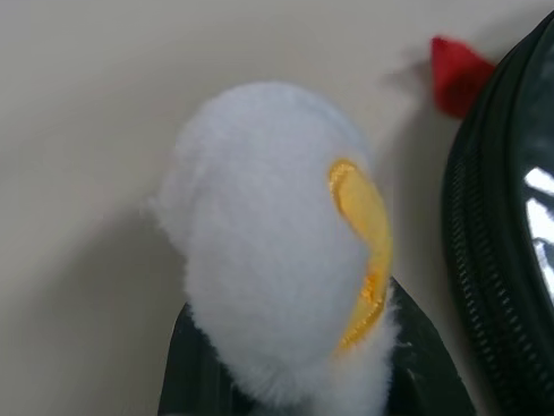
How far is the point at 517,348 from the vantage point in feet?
0.338

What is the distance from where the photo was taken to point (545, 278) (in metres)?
0.103

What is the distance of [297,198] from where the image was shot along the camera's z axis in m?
0.061

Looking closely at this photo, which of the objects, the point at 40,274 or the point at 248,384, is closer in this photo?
the point at 248,384

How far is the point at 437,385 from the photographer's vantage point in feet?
0.209

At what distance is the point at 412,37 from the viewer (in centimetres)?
16.2

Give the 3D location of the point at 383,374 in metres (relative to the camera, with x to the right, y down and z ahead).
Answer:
(0.015, 0.024, 0.066)

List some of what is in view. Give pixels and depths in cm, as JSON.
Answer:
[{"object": "zipper track", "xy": [480, 259], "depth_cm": 11.2}, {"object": "small white-and-yellow plush charm", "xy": [282, 242], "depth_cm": 5.8}]

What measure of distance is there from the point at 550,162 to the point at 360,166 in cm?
7.4

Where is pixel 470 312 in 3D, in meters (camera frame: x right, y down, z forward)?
(0.047, 0.026, 0.113)

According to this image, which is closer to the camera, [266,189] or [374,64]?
[266,189]

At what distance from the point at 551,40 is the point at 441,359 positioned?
4.28 inches

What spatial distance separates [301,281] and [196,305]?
0.015m

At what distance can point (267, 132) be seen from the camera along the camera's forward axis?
0.067m

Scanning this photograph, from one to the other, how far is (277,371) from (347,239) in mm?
20

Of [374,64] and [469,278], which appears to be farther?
[374,64]

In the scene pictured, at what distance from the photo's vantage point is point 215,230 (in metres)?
0.061

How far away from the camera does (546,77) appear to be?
128mm
